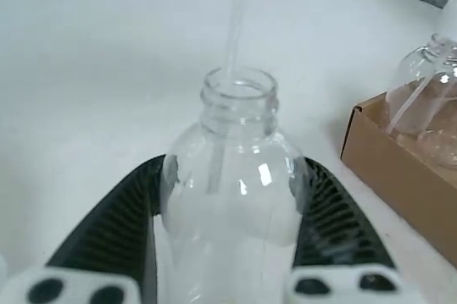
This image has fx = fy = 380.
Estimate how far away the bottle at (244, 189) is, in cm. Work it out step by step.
Physical span ≈ 4.7 cm
Edges: (160, 189), (304, 189)
Apparent span = 304 − 160 = 144 px
Distance from the camera = focal length × physical span / apparent span = 380 × 4.7 / 144 = 12.4 cm
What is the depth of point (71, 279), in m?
0.074
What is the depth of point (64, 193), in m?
0.245
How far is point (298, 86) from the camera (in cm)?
34.8
